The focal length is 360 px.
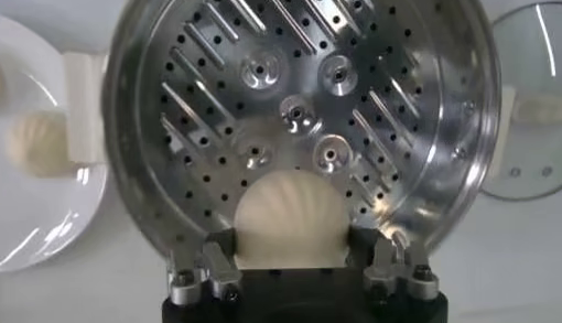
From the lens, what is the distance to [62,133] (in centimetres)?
42.6

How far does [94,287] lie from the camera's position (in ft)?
1.661

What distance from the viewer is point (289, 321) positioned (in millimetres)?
133

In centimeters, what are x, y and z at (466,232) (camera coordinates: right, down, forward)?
(29.7, 11.3, 57.6)

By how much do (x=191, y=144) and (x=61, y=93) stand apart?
0.703ft

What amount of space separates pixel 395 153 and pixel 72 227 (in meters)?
0.405

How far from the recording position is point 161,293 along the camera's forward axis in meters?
0.523

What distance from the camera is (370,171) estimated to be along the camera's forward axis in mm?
357

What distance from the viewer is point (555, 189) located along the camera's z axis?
1.887 feet

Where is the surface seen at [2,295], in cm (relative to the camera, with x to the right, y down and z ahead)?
(-37.6, 18.2, 49.1)

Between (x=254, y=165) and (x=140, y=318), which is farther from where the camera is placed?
(x=140, y=318)

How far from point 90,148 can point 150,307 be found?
33.7cm

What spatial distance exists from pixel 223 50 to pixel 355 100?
12.9cm

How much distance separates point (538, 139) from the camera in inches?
21.33

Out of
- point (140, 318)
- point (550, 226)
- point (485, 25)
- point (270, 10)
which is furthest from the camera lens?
point (550, 226)

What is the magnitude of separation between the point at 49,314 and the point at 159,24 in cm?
44.7

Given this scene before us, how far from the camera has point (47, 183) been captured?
0.460m

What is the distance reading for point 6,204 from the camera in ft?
1.507

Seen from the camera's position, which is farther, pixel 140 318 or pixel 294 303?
pixel 140 318

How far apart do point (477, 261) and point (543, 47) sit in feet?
1.124

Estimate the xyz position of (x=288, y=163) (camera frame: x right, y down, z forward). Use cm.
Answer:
(0.7, 0.2, 34.6)

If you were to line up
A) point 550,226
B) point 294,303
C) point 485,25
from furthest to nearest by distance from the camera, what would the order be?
point 550,226, point 485,25, point 294,303
